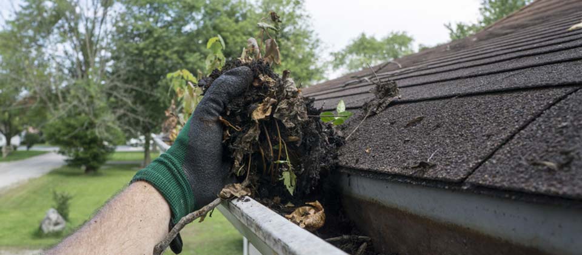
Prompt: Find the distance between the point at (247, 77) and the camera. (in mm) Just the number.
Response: 589

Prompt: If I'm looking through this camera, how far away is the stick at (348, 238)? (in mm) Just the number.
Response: 561

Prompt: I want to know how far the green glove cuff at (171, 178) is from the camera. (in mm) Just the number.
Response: 573

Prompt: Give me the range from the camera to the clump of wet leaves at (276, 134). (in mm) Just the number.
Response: 580

